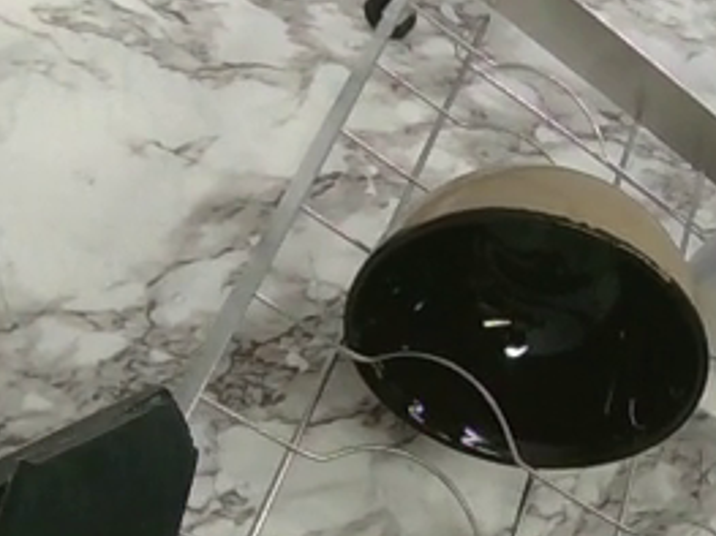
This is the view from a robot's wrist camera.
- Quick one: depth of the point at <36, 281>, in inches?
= 14.0
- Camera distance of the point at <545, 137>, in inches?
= 19.8
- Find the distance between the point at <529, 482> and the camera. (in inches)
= 16.1
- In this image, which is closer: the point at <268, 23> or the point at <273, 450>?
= point at <273, 450>
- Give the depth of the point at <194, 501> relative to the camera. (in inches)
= 13.7
